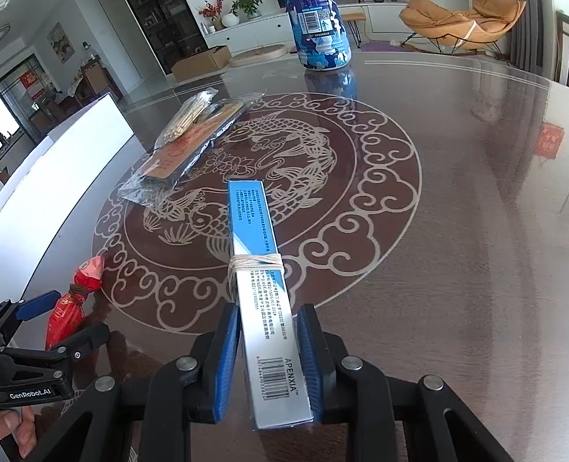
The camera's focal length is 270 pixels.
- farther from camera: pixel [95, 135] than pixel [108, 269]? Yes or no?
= Yes.
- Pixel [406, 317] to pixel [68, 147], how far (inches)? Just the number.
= 18.9
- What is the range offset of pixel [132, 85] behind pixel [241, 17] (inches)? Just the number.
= 53.9
